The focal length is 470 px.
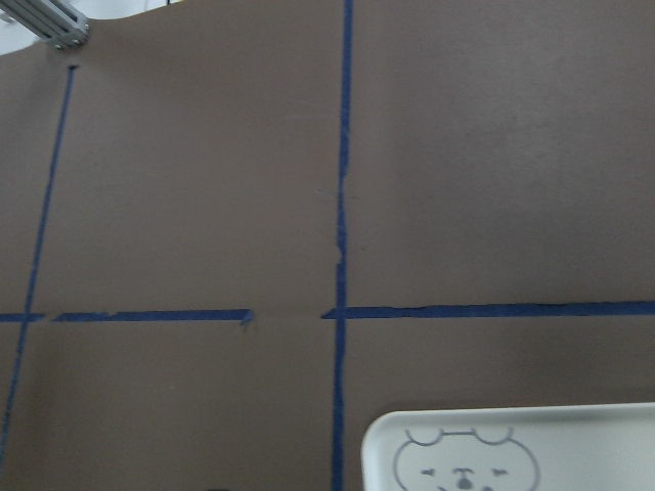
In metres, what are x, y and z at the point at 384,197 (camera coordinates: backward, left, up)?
(-0.444, -0.052, 0.043)

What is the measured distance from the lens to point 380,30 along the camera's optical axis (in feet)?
1.638

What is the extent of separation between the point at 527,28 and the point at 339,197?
230 millimetres

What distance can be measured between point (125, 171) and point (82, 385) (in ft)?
0.827

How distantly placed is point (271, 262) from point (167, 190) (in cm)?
16.8

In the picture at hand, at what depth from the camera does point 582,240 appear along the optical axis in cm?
36.2

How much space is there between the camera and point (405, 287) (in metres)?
0.412

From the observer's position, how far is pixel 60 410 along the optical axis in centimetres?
50.8

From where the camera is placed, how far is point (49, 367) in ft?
1.736

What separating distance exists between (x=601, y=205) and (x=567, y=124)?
0.075 m

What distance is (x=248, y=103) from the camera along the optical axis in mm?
550

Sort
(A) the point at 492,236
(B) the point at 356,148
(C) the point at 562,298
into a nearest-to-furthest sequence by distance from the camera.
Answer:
1. (C) the point at 562,298
2. (A) the point at 492,236
3. (B) the point at 356,148

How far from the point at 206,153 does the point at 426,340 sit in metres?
0.328

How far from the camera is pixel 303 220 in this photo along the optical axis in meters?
0.480

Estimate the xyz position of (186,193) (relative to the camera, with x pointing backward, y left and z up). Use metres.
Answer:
(-0.543, 0.163, 0.058)

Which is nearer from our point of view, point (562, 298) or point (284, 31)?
point (562, 298)

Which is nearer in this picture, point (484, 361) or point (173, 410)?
point (484, 361)

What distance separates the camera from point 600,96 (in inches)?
15.14

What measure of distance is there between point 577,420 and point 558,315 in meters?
0.075

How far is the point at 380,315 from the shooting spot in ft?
1.359

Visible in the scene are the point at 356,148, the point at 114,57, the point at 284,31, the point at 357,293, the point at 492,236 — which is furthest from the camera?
the point at 114,57

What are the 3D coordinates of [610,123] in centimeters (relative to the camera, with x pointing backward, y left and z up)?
(-37.6, -22.4, 9.6)

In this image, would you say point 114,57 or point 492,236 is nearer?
point 492,236
